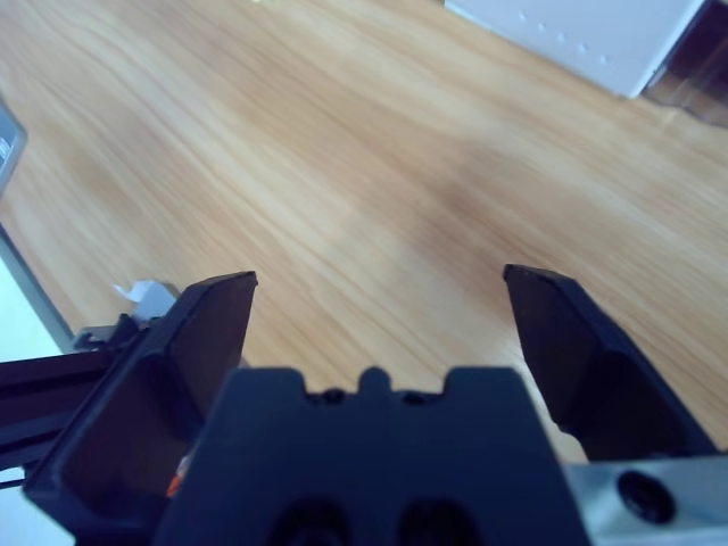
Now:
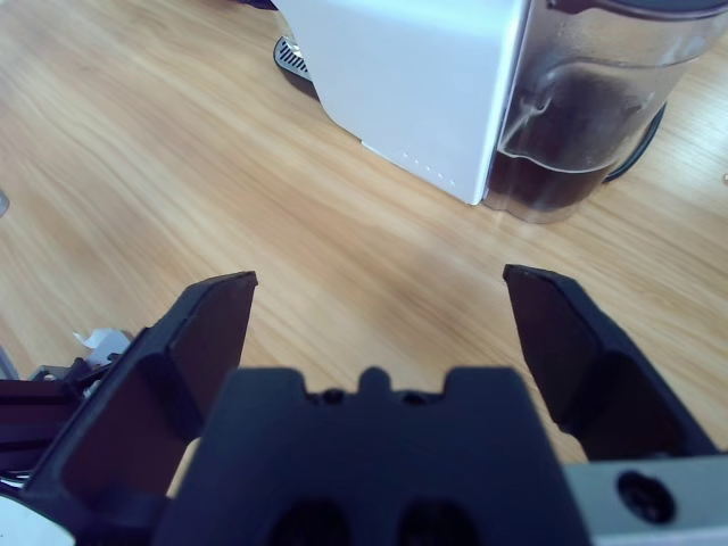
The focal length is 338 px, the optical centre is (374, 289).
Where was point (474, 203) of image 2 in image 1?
[633, 93]
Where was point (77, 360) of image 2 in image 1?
[122, 316]
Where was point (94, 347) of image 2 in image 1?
[138, 301]
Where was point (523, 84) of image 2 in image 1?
out of view
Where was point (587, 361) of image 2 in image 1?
on the gripper
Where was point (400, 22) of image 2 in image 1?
out of view
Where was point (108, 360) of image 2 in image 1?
[154, 317]
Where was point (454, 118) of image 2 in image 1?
out of view
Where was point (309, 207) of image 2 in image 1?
[370, 115]
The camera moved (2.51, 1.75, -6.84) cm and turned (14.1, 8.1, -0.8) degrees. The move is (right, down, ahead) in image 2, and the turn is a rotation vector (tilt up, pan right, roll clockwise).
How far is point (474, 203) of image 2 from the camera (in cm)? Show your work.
Match in image 1: (633, 93)
Lens distortion: small
Without the rotation = (633, 93) rotated by (-14.1, -8.1, 0.8) degrees = (546, 206)
Disparity in x = 546 - 474 = 72 px
Pixels from centre = 546 - 374 = 172 px
Depth = (focal length × move right - pixels from centre × move ahead) / disparity = (338 × 2.51 - 172 × (-6.84)) / 72 = (848.38 - (-1176.48)) / 72 = 2024.86 / 72 = 28.1 cm
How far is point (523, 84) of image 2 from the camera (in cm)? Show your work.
Match in image 1: out of view, so can't triangulate
Depth ≈ 16.5 cm
